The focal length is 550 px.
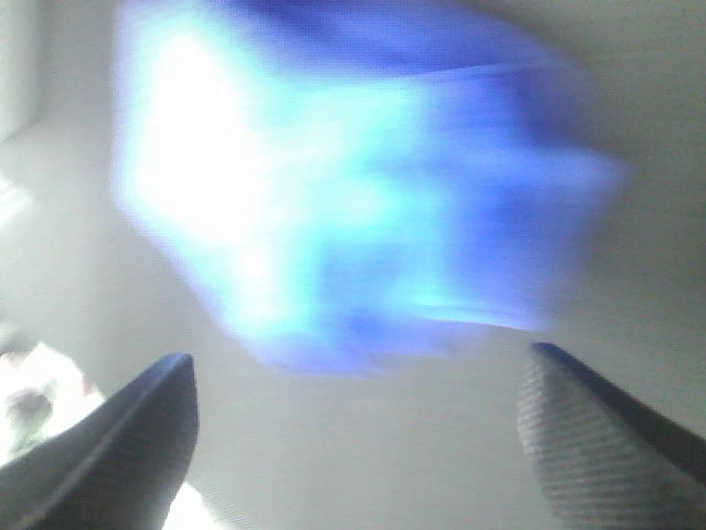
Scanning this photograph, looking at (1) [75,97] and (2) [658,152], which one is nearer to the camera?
(2) [658,152]

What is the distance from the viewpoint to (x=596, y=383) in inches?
3.85

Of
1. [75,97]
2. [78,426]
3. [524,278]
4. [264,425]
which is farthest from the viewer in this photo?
[75,97]

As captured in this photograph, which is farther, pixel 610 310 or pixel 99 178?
pixel 99 178

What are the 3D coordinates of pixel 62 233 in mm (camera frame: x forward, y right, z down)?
(508, -265, -11)

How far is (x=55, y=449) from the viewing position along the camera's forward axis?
81mm

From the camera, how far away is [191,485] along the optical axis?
426mm

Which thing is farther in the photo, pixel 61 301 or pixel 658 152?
pixel 61 301

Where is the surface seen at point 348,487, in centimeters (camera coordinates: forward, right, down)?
(29.8, -0.3, 13.0)

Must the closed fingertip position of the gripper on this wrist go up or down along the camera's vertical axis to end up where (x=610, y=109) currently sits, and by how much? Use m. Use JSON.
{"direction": "up", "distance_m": 0.074}

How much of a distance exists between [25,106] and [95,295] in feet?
0.596

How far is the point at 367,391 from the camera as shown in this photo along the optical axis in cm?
27.4

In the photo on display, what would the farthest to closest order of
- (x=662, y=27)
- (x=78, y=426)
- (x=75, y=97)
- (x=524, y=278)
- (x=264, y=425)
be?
(x=75, y=97) > (x=264, y=425) > (x=524, y=278) > (x=662, y=27) > (x=78, y=426)

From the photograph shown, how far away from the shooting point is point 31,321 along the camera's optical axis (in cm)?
61.2

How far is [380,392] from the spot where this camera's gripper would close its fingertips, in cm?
15.3

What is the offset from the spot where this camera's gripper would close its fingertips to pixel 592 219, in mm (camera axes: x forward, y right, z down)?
(63, 79, -40)

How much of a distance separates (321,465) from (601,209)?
0.212 m

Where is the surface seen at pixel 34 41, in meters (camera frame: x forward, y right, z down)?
(0.458, -0.261, -0.168)

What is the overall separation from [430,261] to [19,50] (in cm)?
42.8

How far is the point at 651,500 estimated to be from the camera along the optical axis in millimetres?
73

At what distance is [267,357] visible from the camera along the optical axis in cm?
32.7

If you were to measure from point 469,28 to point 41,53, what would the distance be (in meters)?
0.403

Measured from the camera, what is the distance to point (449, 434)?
0.799ft

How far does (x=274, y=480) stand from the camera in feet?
1.138

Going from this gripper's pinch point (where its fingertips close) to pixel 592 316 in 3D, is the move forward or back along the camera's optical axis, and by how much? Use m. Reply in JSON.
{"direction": "forward", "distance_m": 0.069}

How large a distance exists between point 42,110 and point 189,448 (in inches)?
18.11

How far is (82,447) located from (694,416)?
0.176 m
